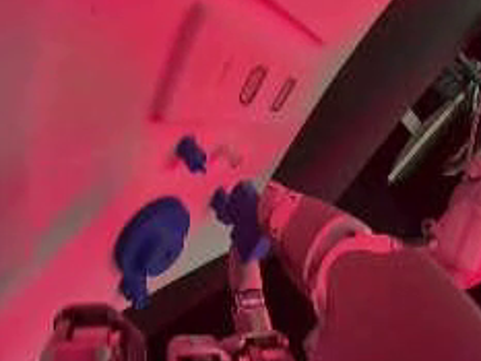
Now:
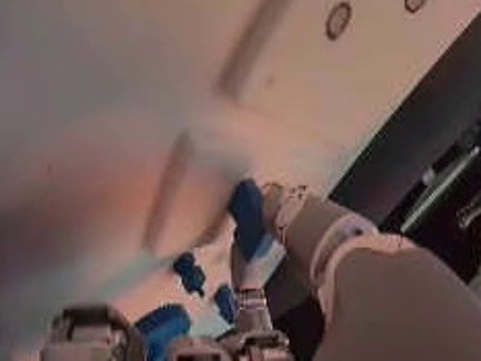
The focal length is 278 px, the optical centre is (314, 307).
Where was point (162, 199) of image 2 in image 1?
[172, 63]
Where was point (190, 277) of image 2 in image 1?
[192, 158]
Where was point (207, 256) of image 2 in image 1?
[208, 143]
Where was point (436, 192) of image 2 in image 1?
[421, 141]
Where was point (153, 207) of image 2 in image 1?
[164, 72]
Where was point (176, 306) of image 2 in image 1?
[176, 200]
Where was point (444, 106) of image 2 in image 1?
[422, 31]
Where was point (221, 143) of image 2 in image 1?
[225, 17]
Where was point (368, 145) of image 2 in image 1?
[351, 57]
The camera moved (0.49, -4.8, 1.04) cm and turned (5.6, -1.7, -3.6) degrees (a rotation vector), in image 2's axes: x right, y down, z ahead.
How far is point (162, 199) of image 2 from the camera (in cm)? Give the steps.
Match in image 1: (172, 63)
Lens distortion: too large to triangulate
Depth ≈ 9.8 cm
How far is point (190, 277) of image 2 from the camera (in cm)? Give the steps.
Match in image 1: (192, 158)
Lens distortion: too large to triangulate
Depth ≈ 14.8 cm
